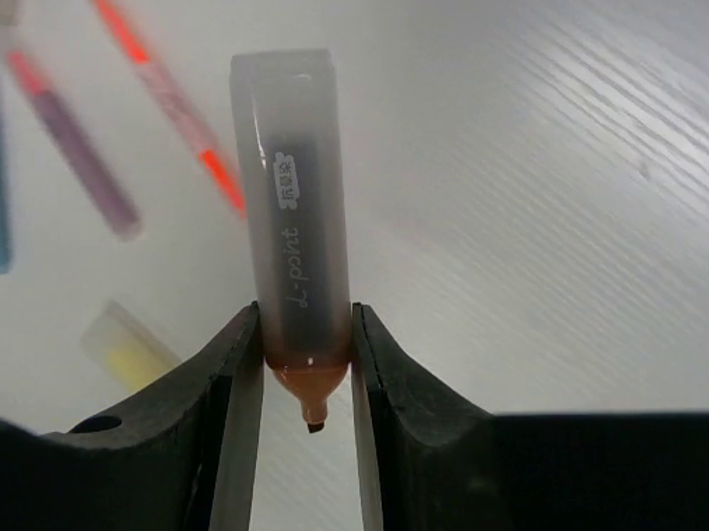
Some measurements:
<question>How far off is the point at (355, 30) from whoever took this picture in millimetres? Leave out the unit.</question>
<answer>218</answer>
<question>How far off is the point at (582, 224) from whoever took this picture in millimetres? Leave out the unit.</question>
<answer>216</answer>
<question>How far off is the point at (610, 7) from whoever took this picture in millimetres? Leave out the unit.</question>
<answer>199</answer>
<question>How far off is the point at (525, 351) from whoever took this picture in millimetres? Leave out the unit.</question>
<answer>230</answer>
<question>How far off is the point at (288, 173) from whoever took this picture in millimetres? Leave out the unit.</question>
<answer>124</answer>
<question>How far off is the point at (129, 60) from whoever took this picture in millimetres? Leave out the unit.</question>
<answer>240</answer>
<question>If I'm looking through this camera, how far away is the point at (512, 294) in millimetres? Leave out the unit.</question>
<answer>226</answer>
